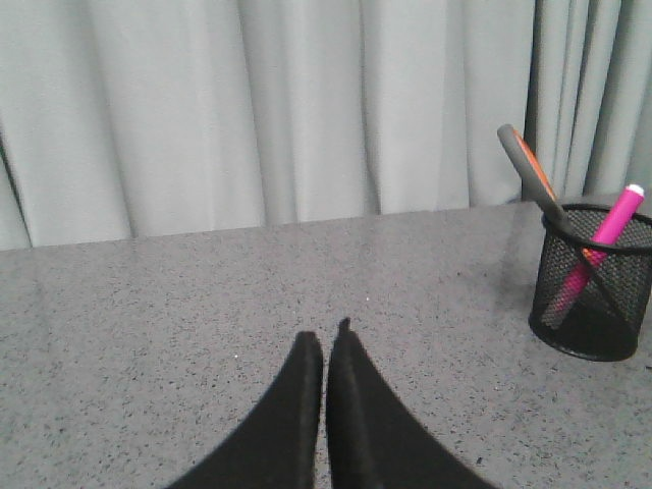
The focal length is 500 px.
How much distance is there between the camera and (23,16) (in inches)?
18.81

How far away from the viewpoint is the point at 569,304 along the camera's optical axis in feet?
1.254

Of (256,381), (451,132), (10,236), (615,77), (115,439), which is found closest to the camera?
(115,439)

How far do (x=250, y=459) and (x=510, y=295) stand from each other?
1.485 feet

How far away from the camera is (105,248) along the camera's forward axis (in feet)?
1.864

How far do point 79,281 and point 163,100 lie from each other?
21.4 cm

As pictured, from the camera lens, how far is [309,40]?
54.8 centimetres

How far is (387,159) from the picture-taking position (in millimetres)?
650

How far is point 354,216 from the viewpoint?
66.8 centimetres

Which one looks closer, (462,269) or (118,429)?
(118,429)

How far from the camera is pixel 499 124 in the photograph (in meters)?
0.700

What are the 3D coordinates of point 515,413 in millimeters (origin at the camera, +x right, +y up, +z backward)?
(126, -125, -337)

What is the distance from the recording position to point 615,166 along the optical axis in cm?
74.7

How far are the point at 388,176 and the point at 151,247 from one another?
307 mm

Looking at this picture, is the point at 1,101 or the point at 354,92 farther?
the point at 354,92

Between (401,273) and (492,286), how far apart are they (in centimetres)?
8.9

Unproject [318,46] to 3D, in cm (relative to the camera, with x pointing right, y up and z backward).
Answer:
(-0.9, 19.8, -55.9)

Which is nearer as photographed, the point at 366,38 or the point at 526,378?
the point at 526,378

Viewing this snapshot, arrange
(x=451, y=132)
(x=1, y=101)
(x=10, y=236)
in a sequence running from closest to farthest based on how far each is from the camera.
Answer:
1. (x=1, y=101)
2. (x=10, y=236)
3. (x=451, y=132)

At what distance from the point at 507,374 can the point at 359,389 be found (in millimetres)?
325

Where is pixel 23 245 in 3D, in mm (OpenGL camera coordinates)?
(-341, -23, -571)

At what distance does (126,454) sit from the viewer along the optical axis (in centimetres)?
30.5

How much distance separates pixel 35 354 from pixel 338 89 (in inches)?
16.06
